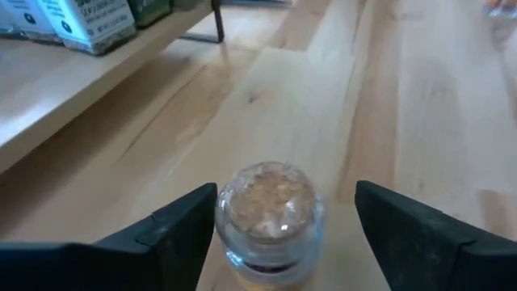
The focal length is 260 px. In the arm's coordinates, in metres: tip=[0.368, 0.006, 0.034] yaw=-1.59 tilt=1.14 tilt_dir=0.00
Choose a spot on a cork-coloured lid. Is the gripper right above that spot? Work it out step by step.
Cork-coloured lid: at (268, 193)
Where the gripper would land: (284, 193)
Error right in the picture ≈ -0.007 m
Error up in the picture ≈ -0.009 m
Picture right, in the arm's axes = (cos(yaw), sin(yaw)) = (cos(-1.59), sin(-1.59)) = (-0.019, -1.000)
Picture up, in the arm's axes = (-sin(yaw), cos(yaw)) = (1.000, -0.019)
Move = error right · picture right + error up · picture up = -0.007 · (-0.019, -1.000) + (-0.009) · (1.000, -0.019) = (-0.009, 0.007) m
Target = tip + move = (0.368, 0.006) + (-0.009, 0.007) = (0.359, 0.013) m
Length of the move = √((-0.009)² + 0.007²) = 0.011 m
Lined up (within 0.02 m)? 0.011 < 0.02, so yes
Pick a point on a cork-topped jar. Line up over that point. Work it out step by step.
Cork-topped jar: at (270, 211)
Where the gripper would land: (284, 193)
Error right in the picture ≈ -0.007 m
Error up in the picture ≈ -0.016 m
Picture right, in the arm's axes = (cos(yaw), sin(yaw)) = (cos(-1.59), sin(-1.59)) = (-0.019, -1.000)
Picture up, in the arm's axes = (-sin(yaw), cos(yaw)) = (1.000, -0.019)
Move = error right · picture right + error up · picture up = -0.007 · (-0.019, -1.000) + (-0.016) · (1.000, -0.019) = (-0.016, 0.007) m
Target = tip + move = (0.368, 0.006) + (-0.016, 0.007) = (0.352, 0.013) m
Length of the move = √((-0.016)² + 0.007²) = 0.017 m
Lined up to begin with (within 0.02 m)? 0.017 < 0.02, so yes
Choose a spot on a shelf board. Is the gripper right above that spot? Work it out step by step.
Shelf board: at (56, 79)
Where the gripper would land: (284, 193)
Error right in the picture ≈ -0.145 m
Error up in the picture ≈ 0.088 m
Picture right, in the arm's axes = (cos(yaw), sin(yaw)) = (cos(-1.59), sin(-1.59)) = (-0.019, -1.000)
Picture up, in the arm's axes = (-sin(yaw), cos(yaw)) = (1.000, -0.019)
Move = error right · picture right + error up · picture up = -0.145 · (-0.019, -1.000) + 0.088 · (1.000, -0.019) = (0.091, 0.143) m
Target = tip + move = (0.368, 0.006) + (0.091, 0.143) = (0.459, 0.149) m
Length of the move = √(0.091² + 0.143²) = 0.169 m
Lined up (within 0.02 m)? 0.169 ≥ 0.02, so no
